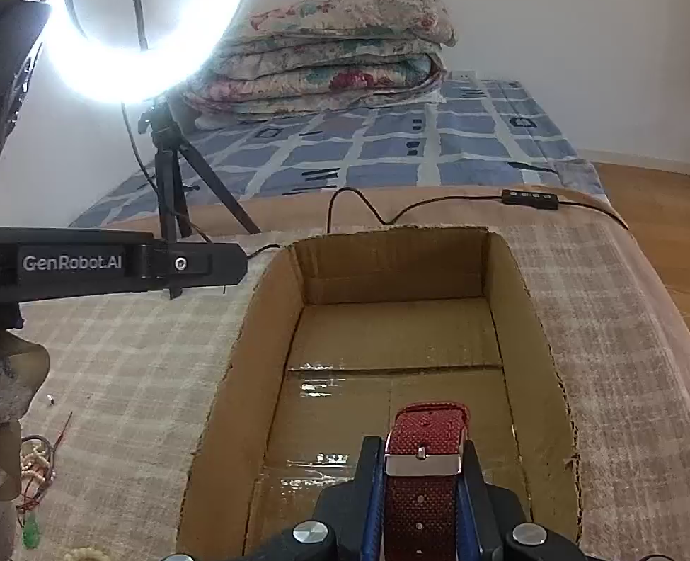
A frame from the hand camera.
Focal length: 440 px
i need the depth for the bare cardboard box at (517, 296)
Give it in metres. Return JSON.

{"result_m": 0.264}

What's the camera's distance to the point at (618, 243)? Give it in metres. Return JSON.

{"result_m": 0.393}

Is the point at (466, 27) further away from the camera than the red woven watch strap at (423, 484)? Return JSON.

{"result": true}

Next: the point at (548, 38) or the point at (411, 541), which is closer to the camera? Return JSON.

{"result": "point at (411, 541)"}

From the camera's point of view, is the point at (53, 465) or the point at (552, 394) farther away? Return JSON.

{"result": "point at (53, 465)"}

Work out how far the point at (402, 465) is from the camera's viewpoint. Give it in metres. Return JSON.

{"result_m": 0.096}

